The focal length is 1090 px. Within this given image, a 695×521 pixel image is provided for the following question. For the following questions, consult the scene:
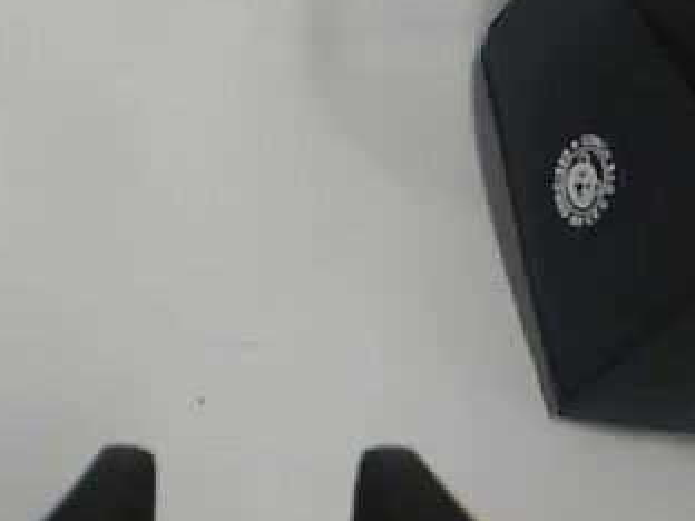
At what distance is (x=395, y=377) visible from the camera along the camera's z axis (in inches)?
17.60

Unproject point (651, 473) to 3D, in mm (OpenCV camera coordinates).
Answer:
(116, 82, 439)

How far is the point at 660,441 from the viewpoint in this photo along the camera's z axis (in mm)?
448

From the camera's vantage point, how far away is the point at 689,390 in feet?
1.315

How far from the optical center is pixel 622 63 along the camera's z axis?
0.408 m

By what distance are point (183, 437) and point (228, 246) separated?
3.76 inches

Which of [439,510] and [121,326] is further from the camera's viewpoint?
[121,326]

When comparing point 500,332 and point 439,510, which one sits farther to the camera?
point 500,332

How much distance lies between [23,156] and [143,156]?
55 millimetres

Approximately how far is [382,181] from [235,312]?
0.338 ft

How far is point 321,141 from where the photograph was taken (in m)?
0.521

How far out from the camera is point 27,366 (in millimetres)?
424

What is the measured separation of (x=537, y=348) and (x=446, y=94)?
0.502ft

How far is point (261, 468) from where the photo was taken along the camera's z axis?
0.413 m

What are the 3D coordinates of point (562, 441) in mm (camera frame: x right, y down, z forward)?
(83, 71, 441)

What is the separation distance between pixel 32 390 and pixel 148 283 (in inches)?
2.68

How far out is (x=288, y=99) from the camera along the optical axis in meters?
0.535

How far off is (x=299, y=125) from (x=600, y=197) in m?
0.165

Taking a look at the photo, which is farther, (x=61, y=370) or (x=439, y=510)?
(x=61, y=370)

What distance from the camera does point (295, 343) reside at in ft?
1.474

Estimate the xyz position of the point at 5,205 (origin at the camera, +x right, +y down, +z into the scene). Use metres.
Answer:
(-0.150, -0.024, 0.470)
